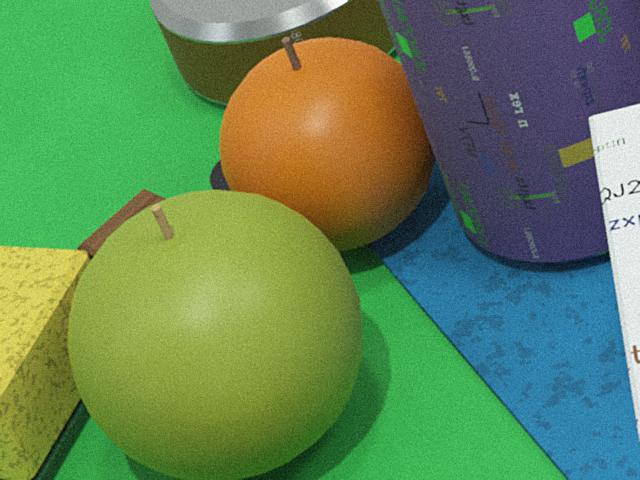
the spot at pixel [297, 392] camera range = 583 millimeters.
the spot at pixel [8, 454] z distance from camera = 629 millimeters.
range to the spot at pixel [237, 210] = 596 millimeters.
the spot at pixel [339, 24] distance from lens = 721 millimeters.
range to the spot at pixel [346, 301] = 597 millimeters.
